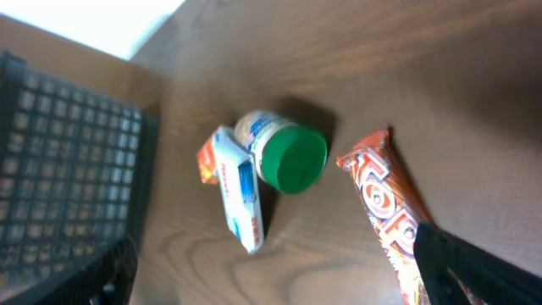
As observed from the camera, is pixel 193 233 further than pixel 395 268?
Yes

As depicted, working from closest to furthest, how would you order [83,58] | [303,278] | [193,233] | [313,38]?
[303,278]
[313,38]
[193,233]
[83,58]

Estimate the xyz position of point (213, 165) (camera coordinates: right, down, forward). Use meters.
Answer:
(-0.076, 0.020, 0.381)

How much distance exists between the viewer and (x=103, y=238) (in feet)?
1.741

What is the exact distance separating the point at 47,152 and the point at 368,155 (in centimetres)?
51.7

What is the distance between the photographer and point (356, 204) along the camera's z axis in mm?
249

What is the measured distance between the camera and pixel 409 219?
0.197 meters

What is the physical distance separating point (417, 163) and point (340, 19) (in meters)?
0.178

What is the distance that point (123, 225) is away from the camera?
559 mm

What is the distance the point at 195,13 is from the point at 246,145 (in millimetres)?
448

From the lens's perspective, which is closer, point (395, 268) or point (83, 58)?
point (395, 268)

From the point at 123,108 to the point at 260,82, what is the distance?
343 millimetres

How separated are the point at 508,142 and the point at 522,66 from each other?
0.051 m

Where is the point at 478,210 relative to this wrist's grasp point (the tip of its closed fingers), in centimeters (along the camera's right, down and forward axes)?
(14.2, 0.5, 9.0)

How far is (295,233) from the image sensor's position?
0.295m

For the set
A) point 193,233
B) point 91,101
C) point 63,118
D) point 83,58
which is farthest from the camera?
point 83,58

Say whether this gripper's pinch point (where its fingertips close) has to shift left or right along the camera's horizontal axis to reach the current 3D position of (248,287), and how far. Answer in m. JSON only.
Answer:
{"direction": "left", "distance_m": 0.024}

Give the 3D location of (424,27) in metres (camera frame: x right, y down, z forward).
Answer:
(0.132, -0.104, 0.230)

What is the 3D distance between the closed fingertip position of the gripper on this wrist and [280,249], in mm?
225

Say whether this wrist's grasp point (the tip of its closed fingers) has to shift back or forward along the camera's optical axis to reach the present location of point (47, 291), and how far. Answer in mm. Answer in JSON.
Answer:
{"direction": "back", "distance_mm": 34}

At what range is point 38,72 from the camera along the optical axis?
469mm

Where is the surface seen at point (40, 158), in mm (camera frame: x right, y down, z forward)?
(-383, 13, 456)

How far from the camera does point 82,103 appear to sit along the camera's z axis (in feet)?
1.659

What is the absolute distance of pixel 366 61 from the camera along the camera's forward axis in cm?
26.6

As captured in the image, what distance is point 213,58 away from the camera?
19.27 inches

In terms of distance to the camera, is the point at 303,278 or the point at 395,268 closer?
the point at 395,268

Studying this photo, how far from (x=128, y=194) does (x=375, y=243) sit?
50.6 centimetres
